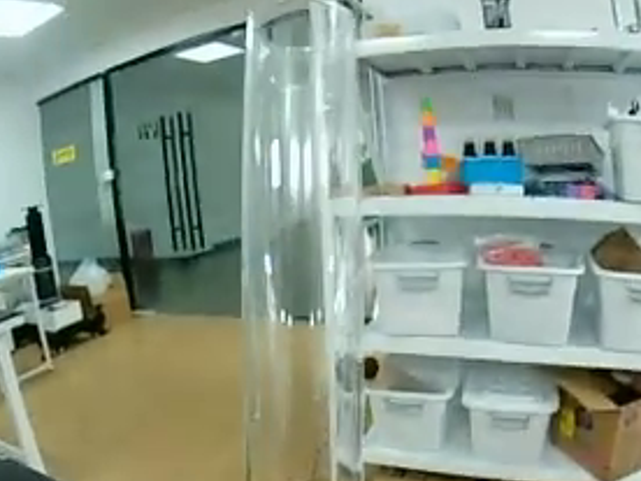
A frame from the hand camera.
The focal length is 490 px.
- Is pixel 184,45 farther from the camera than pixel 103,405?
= yes
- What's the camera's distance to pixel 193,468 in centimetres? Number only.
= 180
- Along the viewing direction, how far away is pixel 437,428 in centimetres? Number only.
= 146
